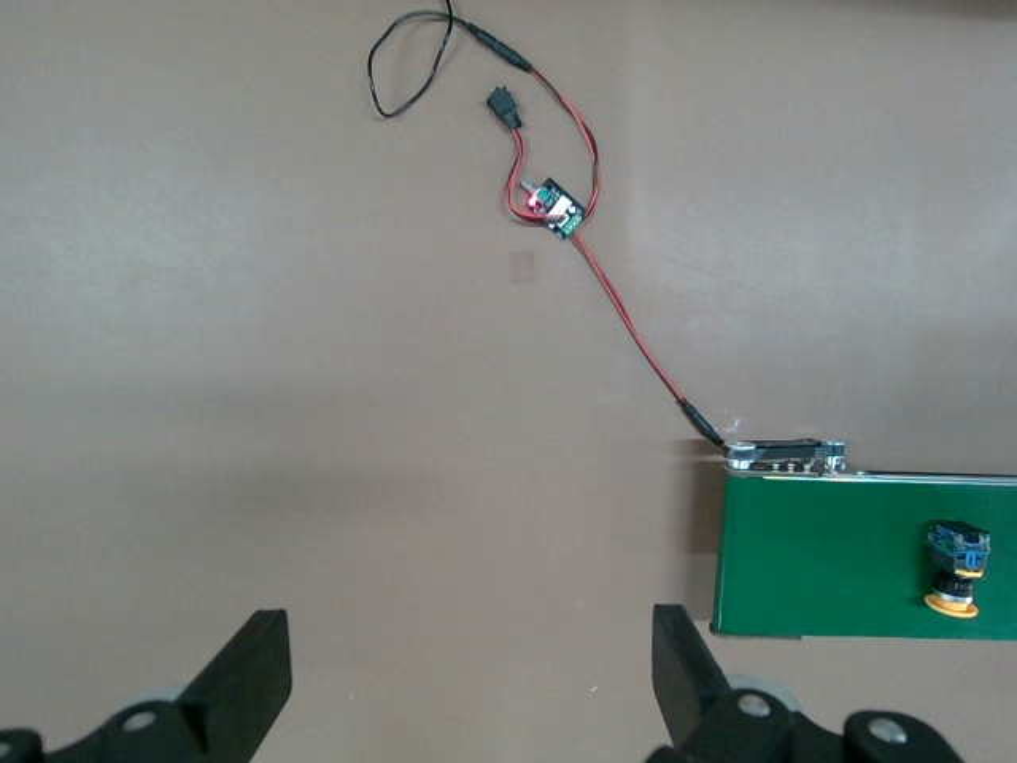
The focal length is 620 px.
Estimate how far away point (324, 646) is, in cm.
62.8
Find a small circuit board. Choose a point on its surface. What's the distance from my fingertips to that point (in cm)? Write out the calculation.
Where the fingertips would meet: at (474, 621), depth ≈ 16.4 cm
Small circuit board: at (549, 199), depth ≈ 57.0 cm
Forward = object depth − fingertip depth = 57.0 − 16.4 = 40.6 cm
Right of the fingertips ≈ 4.3 cm
Down from the fingertips ≈ -23.7 cm
Total distance = √(forward² + right² + down²) = √(40.6² + 4.3² + (-23.7)²) = 47.2 cm
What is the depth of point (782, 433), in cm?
61.2
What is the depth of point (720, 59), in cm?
56.6
